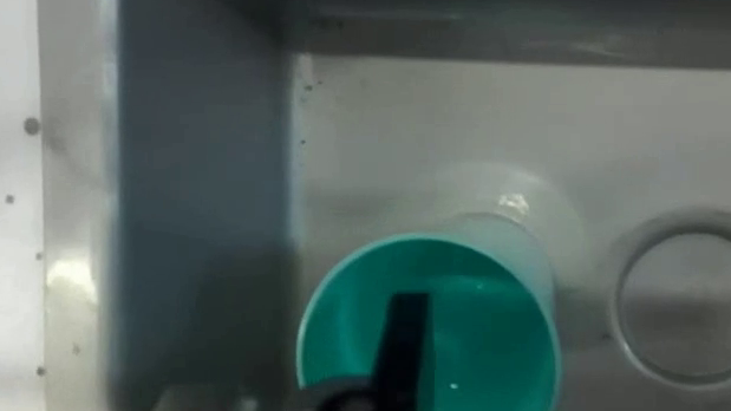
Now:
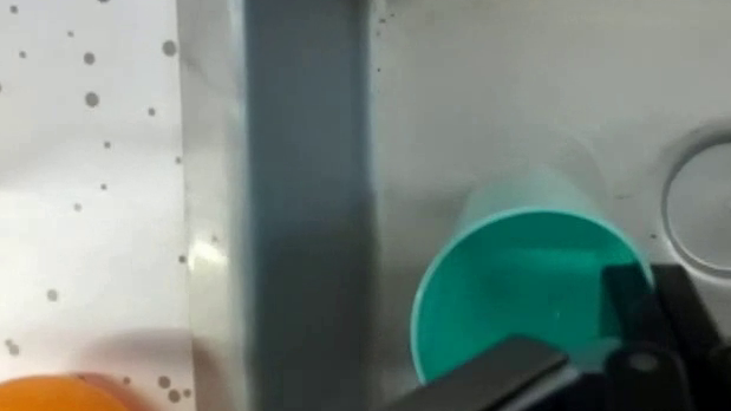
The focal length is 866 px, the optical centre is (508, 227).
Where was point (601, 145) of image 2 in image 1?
[548, 234]
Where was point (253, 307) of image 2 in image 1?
out of view
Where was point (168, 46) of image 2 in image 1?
[30, 124]
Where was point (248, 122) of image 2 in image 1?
[123, 214]
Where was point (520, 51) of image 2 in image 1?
[459, 127]
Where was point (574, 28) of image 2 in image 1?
[520, 104]
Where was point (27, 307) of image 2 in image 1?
out of view
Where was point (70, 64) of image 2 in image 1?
out of view
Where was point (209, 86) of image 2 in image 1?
[76, 173]
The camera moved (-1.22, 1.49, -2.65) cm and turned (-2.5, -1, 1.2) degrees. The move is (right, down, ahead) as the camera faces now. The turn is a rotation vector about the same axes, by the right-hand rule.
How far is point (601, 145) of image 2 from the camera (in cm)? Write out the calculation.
Match in image 1: (548, 234)
Lens distortion: small
Corrected for the turn = (548, 234) rotated by (2.5, 1, -1.2) degrees = (563, 195)
Parallax in y = 195 − 145 = 50 px
Pixels from centre = 195 − 227 = -32 px
Depth = (focal length × move down − pixels from centre × move ahead) / parallax = (866 × 1.49 − (-32) × (-2.65)) / 50 = (1290.34 − 84.8) / 50 = 1205.54 / 50 = 24.1 cm
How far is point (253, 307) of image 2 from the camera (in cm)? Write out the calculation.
Match in image 1: out of view, so can't triangulate
Depth ≈ 19.3 cm
